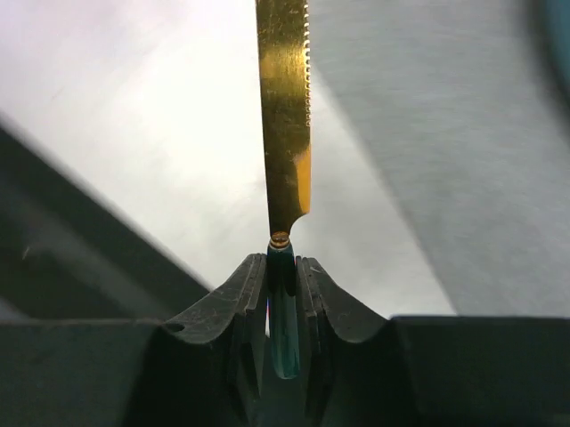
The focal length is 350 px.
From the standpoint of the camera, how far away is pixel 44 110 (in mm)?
241

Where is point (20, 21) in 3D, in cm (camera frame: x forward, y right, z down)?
(22.4, -16.9, -12.3)

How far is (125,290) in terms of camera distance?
0.908 ft

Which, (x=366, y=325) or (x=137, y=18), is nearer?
(x=366, y=325)

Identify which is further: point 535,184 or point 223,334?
point 535,184

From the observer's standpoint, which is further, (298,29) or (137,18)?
(137,18)

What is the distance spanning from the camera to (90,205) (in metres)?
0.259

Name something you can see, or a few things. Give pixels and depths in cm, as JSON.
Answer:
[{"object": "knife", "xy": [283, 302], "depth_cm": 13.4}]

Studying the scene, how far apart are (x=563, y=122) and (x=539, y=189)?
4.2 cm

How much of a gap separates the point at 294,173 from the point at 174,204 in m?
0.152

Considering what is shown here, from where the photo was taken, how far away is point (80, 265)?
27.4 cm

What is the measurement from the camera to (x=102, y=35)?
0.222m

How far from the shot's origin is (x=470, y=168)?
0.737 ft

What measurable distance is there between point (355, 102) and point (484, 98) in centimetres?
7.7

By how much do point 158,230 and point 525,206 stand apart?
0.835 ft

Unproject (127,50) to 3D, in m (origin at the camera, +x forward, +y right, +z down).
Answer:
(0.224, -0.100, -0.104)

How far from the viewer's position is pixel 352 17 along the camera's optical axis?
206 mm

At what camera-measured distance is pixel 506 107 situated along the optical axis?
0.212 meters
